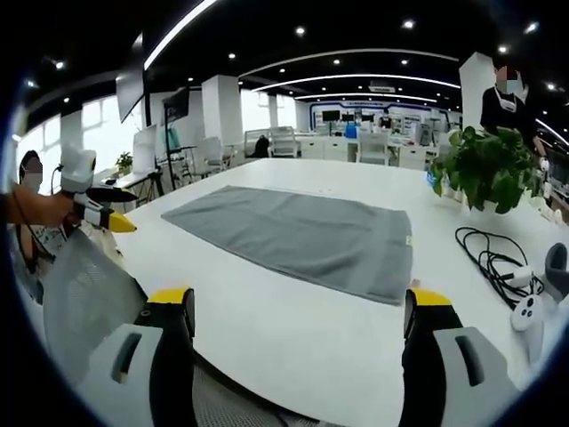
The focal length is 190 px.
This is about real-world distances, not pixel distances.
Euclidean the spot at pixel (268, 285)–the spot at pixel (433, 233): 0.4 m.
farther object (the spot at pixel (433, 233) | the spot at pixel (242, 101)): The spot at pixel (242, 101).
the spot at pixel (429, 77) z-depth: 3.2 m.
the spot at pixel (429, 77) → the spot at pixel (227, 125) length: 5.7 m.
d(the spot at pixel (302, 54), the spot at pixel (219, 127)): 2.7 m.
foreground pick, the spot at pixel (268, 285) vs the spot at pixel (302, 54): The spot at pixel (268, 285).
the spot at pixel (219, 127) z distance from camera: 4.1 m.
